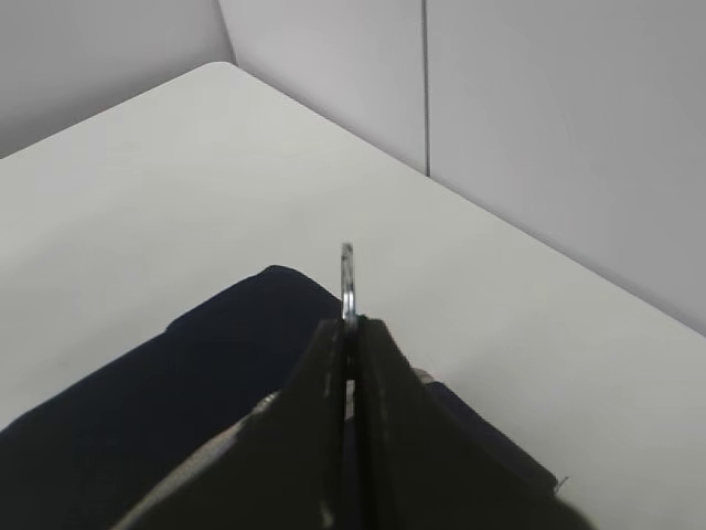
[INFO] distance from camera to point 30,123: 0.726 meters
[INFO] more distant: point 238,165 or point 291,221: Point 238,165
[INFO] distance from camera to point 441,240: 0.496 meters
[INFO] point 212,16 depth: 0.806 meters
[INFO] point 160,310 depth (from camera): 0.471 meters
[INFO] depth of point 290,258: 0.499 meters
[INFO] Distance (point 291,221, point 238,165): 0.129 meters
